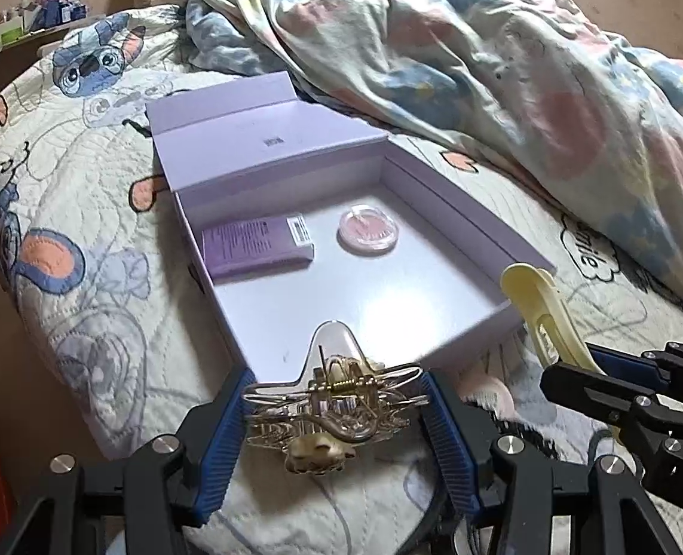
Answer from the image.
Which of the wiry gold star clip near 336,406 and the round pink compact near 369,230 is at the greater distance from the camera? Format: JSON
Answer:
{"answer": "round pink compact"}
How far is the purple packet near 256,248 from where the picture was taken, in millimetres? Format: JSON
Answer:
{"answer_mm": 295}
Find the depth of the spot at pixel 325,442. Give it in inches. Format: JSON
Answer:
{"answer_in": 3.8}
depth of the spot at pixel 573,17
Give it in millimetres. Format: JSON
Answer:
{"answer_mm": 454}
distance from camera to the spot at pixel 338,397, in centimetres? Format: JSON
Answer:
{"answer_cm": 10.5}
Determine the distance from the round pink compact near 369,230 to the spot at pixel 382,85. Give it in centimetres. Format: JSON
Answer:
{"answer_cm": 31.4}
